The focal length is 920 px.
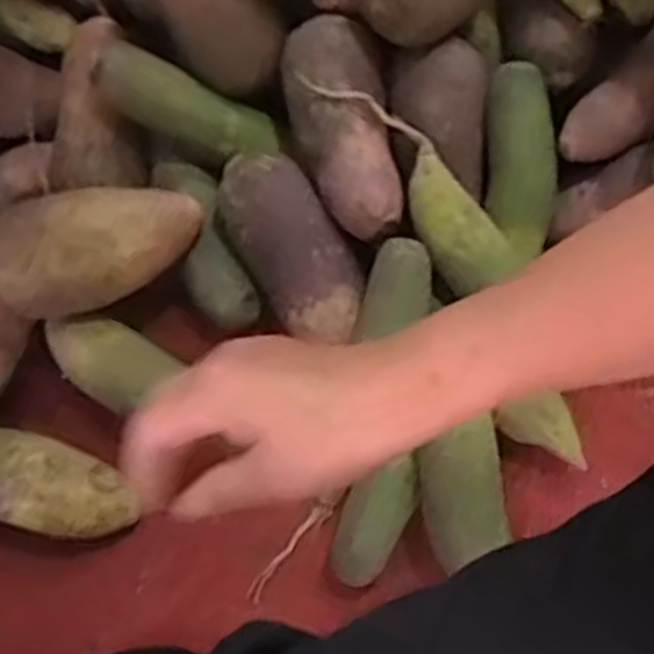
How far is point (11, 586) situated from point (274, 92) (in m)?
0.436

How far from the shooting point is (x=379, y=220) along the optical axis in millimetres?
707

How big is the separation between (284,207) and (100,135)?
16.4 centimetres

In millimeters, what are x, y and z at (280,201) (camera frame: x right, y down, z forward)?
(-32, -90, 715)

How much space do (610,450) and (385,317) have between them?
206mm

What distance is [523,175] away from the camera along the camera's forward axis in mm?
724

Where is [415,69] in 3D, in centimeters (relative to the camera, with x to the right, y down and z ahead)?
(6.9, -18.8, 72.4)

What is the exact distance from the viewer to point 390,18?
0.684m

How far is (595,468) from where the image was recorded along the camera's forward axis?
70.3 cm

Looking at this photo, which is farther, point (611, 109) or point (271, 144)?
point (271, 144)

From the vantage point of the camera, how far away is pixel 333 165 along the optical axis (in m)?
0.715

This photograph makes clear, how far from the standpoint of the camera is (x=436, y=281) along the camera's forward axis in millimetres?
723

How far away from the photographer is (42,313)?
72.8 cm

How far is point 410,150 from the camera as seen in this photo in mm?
714

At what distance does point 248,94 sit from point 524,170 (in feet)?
0.742

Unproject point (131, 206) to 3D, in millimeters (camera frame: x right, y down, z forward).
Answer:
(-142, -85, 726)

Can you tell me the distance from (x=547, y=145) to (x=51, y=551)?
49.8 cm

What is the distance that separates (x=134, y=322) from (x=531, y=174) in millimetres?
342

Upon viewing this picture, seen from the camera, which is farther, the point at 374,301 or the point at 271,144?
the point at 271,144

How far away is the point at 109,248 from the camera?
706 mm
